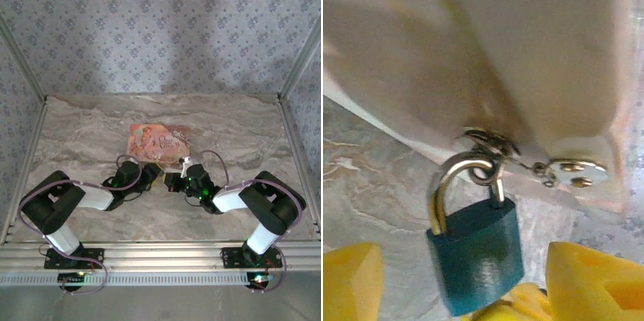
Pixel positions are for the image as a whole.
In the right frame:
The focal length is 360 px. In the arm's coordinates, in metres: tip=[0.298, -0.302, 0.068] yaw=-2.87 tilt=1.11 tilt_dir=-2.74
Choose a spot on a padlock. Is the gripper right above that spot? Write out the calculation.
Padlock: pixel (474, 250)
Where the gripper would land: (463, 261)
Error right in the image ≈ 0.000 m
Error up in the image ≈ 0.004 m
Image right, in the arm's axes = (cos(yaw), sin(yaw)) = (cos(-2.87), sin(-2.87)) = (-0.963, -0.268)
Image up, in the arm's axes = (-sin(yaw), cos(yaw)) = (0.268, -0.963)
Move = error right · image right + error up · image up = 0.000 · (-0.963, -0.268) + 0.004 · (0.268, -0.963) = (0.001, -0.004) m
Target = tip + move = (0.298, -0.302) + (0.001, -0.004) = (0.299, -0.306) m
Distance to move = √(0.001² + (-0.004)²) = 0.004 m
Lined up (within 0.02 m)? 0.004 < 0.02, so yes
